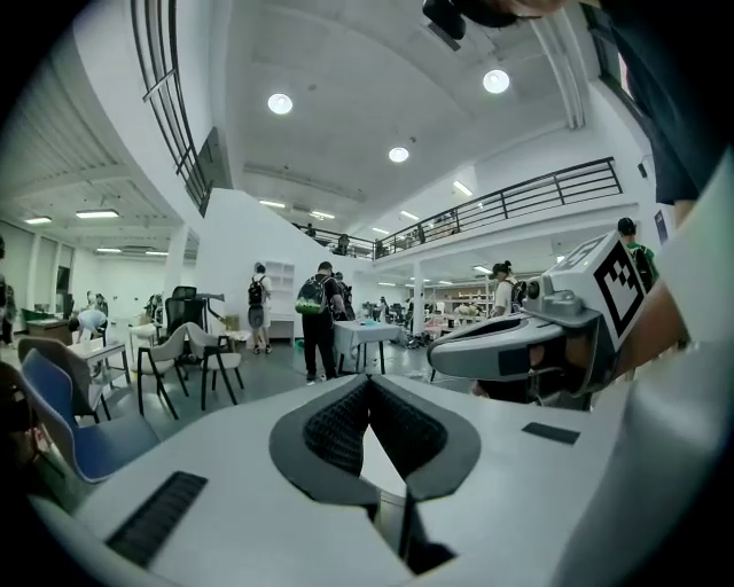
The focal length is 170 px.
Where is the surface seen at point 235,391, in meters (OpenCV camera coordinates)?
(-1.508, 1.147, 1.544)

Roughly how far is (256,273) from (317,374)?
2.77 m

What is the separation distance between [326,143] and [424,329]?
6757 millimetres

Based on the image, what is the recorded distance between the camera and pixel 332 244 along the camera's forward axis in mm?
6807

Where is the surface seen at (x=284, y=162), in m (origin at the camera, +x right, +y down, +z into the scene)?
(-2.989, -4.692, 5.090)

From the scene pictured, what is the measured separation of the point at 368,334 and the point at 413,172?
638.5 cm

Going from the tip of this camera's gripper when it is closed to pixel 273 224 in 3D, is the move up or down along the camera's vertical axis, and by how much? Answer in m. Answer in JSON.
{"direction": "up", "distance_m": 1.767}

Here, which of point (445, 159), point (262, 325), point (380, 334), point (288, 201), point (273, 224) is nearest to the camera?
point (380, 334)

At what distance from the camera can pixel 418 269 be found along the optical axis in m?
5.40

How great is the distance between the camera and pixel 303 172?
5768 mm

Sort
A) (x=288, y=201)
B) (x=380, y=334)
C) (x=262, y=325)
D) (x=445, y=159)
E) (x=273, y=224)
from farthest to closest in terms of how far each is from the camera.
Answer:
(x=288, y=201) > (x=445, y=159) > (x=273, y=224) > (x=262, y=325) > (x=380, y=334)

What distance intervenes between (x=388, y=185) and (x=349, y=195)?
72.12 inches

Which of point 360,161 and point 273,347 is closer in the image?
point 273,347

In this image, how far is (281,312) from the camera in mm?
3884

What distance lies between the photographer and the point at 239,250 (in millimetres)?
3453

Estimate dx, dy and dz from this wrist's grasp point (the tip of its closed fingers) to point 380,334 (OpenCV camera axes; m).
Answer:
(0.146, 0.474, 1.990)

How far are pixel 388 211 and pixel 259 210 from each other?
560.3cm

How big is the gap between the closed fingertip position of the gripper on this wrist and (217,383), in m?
2.61

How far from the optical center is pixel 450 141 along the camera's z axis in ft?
13.46

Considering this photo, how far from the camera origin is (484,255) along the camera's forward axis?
4.34 m

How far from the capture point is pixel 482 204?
3970 millimetres

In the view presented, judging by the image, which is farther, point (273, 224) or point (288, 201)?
point (288, 201)

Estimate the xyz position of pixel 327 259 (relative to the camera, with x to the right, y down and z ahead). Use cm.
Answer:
(-113.0, -89.8, 476.7)

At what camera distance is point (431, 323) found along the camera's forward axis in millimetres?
5311

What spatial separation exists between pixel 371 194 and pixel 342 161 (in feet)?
7.33

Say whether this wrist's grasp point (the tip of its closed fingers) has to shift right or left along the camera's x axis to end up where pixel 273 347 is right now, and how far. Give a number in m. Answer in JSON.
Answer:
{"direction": "left", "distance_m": 2.061}

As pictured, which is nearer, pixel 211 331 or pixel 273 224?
pixel 211 331
